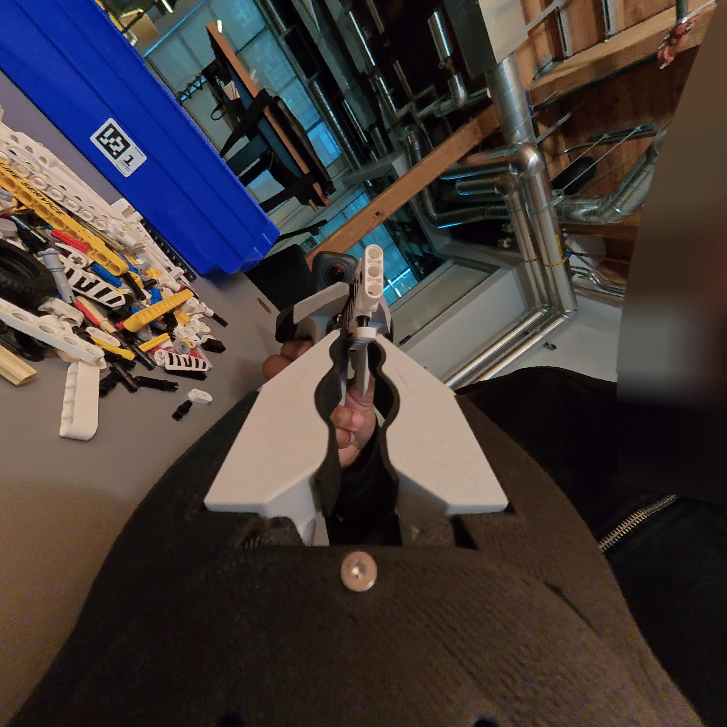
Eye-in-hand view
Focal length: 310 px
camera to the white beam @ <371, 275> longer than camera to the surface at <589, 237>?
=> No.
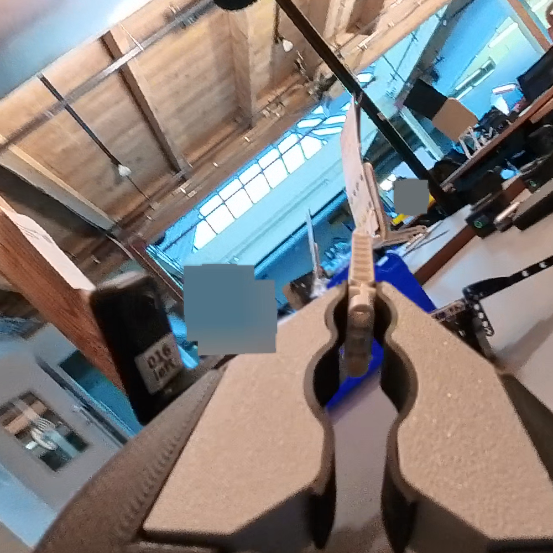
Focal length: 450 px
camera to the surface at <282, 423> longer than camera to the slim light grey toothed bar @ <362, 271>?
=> No.
